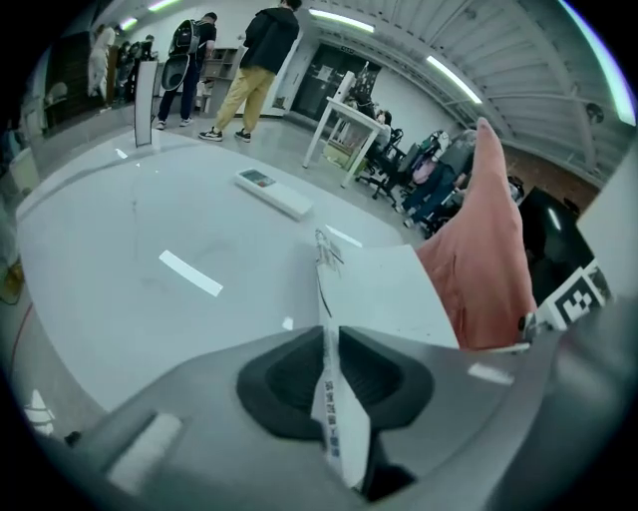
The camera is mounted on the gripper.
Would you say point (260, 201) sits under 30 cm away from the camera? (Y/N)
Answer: Y
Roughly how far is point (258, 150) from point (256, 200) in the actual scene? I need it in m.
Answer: 1.666
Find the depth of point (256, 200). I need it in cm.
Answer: 24.1
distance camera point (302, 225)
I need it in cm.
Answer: 25.6
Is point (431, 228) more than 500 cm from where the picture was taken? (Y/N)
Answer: N
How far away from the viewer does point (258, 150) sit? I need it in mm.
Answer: 1386
